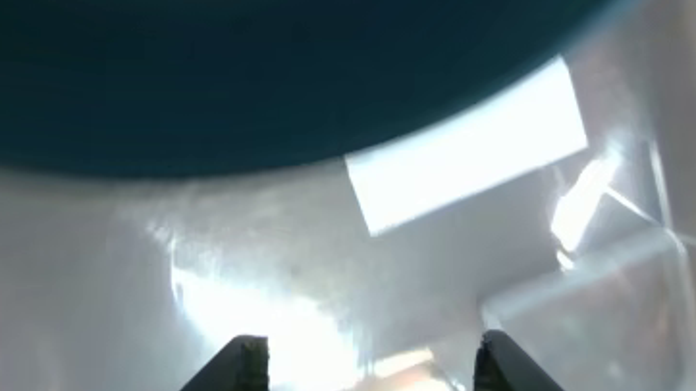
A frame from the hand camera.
Where along the depth axis is the spot at column 658, row 108, counting from the camera? (in metres) Round it.
Answer:
0.19 meters
Please tell me the depth of the spot at column 384, row 380 as seen from the camera. (in metres) Round it.
Answer:
0.20 meters
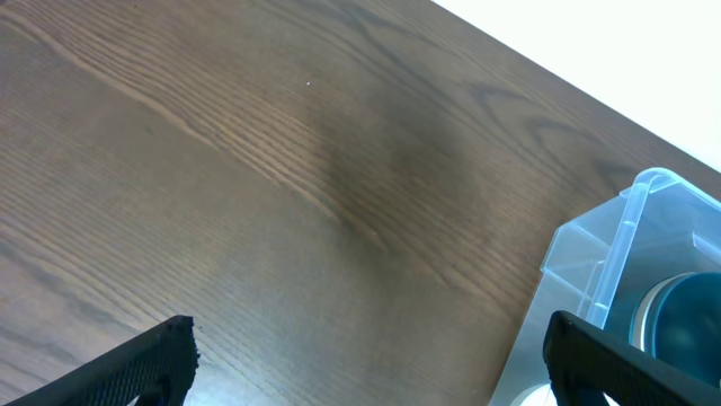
Where along the depth axis is the spot at column 147, row 283, counting from the camera? (in metres) Round it.
Answer:
0.35 meters
Please tell me the depth of the spot at column 427, row 259 as seen from the camera. (in metres) Round it.
Answer:
0.41 meters
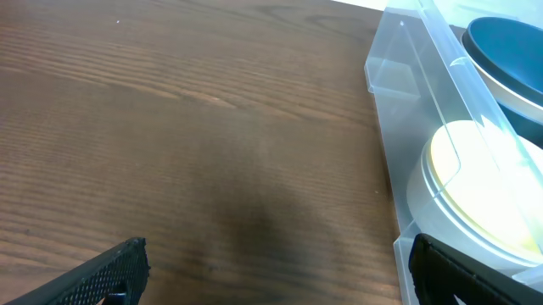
Where along the depth axis is the spot at column 453, row 227, counting from the camera? (in metres) Round it.
Answer:
0.19 meters
Please tell me the depth of the spot at column 267, row 185 as seen from the camera. (in metres) Round it.
Answer:
0.25 meters
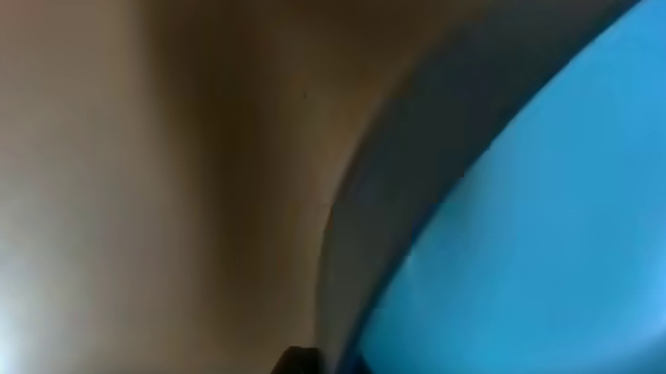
Where along the depth axis is the spot at column 256, row 212, counting from the camera? (in metres) Round it.
Answer:
0.30 meters
Please tell me the depth of the spot at column 214, row 240 as seen from the camera. (in metres) Round it.
Answer:
0.29 meters
